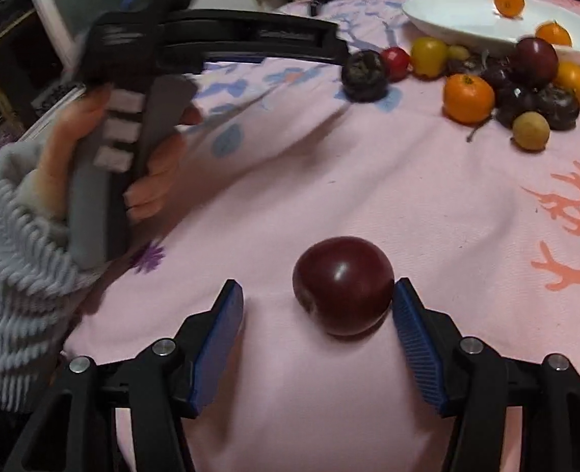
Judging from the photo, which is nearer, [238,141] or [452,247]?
[452,247]

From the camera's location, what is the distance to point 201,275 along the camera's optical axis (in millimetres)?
163

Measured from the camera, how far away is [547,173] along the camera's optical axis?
132mm

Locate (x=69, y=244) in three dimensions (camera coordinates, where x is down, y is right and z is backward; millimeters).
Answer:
(8, -125, -146)

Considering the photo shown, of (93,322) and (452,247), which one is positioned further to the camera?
(93,322)

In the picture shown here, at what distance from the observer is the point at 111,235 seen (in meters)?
0.159

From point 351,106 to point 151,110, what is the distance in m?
0.151

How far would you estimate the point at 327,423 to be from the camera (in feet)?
0.328

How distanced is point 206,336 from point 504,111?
206 mm

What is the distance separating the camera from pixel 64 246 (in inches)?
5.76

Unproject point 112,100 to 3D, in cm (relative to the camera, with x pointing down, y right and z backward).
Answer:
(-6.4, -9.0, -12.7)

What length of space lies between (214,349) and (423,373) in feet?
0.205

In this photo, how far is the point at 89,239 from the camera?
0.494 ft

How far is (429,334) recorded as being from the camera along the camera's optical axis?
8.2cm

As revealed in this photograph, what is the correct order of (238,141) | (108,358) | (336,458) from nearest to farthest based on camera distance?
1. (336,458)
2. (108,358)
3. (238,141)

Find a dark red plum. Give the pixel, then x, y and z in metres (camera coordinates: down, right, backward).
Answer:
[343, 284], at (0.017, 0.018, -0.106)

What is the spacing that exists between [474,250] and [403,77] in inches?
7.27

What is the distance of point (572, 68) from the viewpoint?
0.137m
